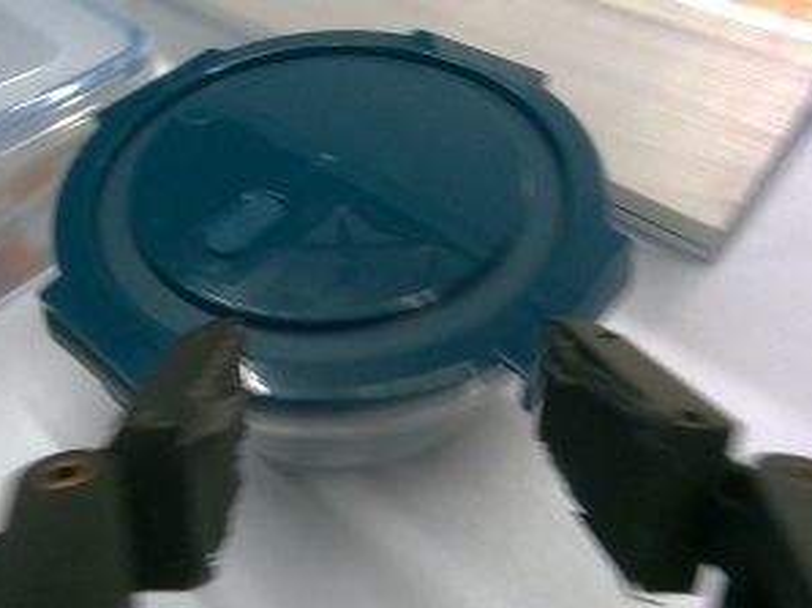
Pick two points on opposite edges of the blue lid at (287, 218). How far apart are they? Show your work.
Physical size ≈ 14.8 cm
Edges: (58, 218), (603, 218)
Size in pixels = 603 − 58 = 545 px
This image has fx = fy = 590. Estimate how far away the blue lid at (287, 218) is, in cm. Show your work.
Distance = focal length × physical size / size in pixels = 590 × 14.8 / 545 = 16.0 cm
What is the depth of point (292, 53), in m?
0.199
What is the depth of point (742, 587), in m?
0.064
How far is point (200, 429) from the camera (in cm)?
7.4
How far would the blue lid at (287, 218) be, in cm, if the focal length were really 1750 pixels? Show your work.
Distance = focal length × physical size / size in pixels = 1750 × 14.8 / 545 = 47.5 cm
